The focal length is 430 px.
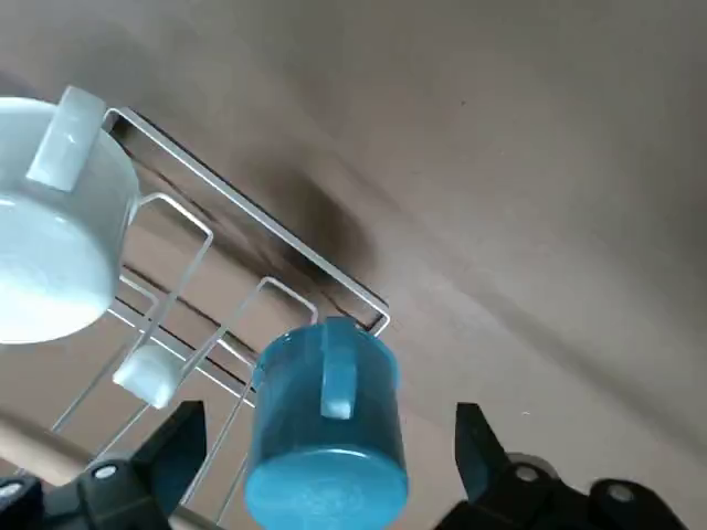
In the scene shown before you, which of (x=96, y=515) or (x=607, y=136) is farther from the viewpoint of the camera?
(x=607, y=136)

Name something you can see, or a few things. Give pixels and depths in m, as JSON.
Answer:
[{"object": "blue cup", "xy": [327, 431], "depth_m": 0.159}, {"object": "cup rack", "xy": [256, 213], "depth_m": 0.299}]

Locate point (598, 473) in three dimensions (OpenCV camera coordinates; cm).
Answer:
(21.1, 17.6, 37.0)

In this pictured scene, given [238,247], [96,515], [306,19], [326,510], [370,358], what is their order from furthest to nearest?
[238,247]
[306,19]
[370,358]
[326,510]
[96,515]

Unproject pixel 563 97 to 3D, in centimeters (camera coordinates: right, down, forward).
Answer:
(12.8, -10.7, 26.1)

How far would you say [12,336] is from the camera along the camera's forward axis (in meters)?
0.157

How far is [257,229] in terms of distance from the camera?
303 mm

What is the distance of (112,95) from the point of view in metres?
0.274

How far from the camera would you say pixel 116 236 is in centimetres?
16.9

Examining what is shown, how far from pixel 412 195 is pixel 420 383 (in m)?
0.152

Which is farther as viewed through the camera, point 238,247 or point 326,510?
point 238,247

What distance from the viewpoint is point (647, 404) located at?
0.341 m

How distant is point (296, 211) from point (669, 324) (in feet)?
0.936

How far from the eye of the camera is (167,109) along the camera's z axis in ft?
0.905

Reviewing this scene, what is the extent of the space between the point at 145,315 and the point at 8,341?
0.176 m

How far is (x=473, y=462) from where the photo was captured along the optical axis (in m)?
0.117

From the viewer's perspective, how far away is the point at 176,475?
0.119 meters

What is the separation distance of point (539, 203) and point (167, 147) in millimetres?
252
